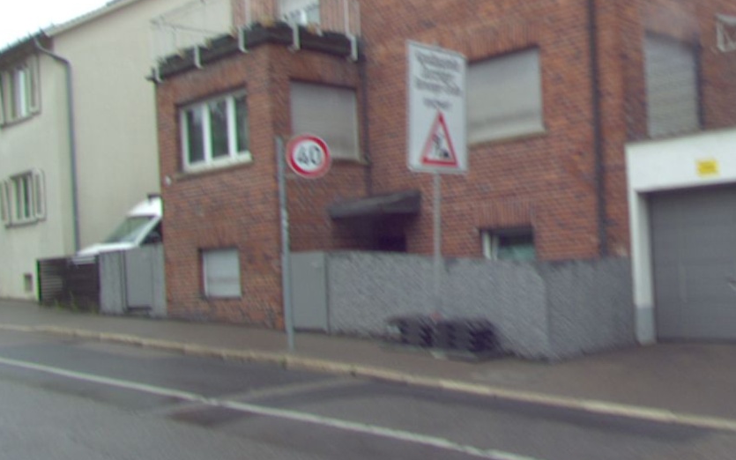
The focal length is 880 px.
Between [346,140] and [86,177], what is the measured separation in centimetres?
1010

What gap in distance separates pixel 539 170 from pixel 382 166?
3.67 metres

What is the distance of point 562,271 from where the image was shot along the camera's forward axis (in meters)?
10.9

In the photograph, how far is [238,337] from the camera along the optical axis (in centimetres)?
1466

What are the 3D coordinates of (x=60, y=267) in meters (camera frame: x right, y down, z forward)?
(-6.97, 0.85, 21.89)

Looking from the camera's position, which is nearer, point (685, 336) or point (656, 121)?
point (685, 336)

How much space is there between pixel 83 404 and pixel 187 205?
8.71 meters

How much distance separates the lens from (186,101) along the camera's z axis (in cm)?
1760

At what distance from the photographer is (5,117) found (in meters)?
26.0

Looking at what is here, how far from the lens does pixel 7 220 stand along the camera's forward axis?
25892 mm

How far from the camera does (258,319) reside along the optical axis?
15.6m

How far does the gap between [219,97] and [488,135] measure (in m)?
5.33

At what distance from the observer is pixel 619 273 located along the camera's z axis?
11.7 meters

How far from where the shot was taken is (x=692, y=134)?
11.2 metres

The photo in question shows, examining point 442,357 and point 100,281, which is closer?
point 442,357

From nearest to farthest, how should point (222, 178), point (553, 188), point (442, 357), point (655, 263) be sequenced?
point (442, 357), point (655, 263), point (553, 188), point (222, 178)

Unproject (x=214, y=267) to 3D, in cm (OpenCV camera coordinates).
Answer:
(-275, 68, 1693)

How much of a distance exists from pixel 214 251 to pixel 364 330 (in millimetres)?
4583

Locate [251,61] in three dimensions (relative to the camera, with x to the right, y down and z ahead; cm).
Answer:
(-191, -279, 1561)

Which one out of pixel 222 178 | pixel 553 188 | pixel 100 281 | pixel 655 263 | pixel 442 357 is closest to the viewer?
pixel 442 357

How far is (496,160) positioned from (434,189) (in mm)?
1493

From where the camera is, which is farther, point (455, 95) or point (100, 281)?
point (100, 281)

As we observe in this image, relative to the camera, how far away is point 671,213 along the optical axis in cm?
1188
